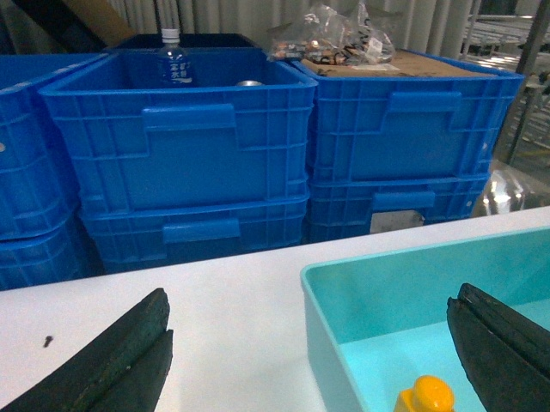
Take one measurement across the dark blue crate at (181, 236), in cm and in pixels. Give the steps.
Physical size: about 28.9 cm
Edge pixels: (96, 244), (300, 226)
Apparent size = sqrt((300 - 96)^2 + (244 - 226)^2) = 205 px
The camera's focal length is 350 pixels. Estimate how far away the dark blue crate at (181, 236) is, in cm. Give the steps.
Distance = focal length * physical size / apparent size = 350 * 28.9 / 205 = 49.3 cm
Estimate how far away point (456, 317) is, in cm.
10.3
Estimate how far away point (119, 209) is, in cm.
46.1
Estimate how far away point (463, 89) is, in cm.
50.6
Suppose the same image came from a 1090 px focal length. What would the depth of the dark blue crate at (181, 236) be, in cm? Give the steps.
Distance = focal length * physical size / apparent size = 1090 * 28.9 / 205 = 153.7 cm
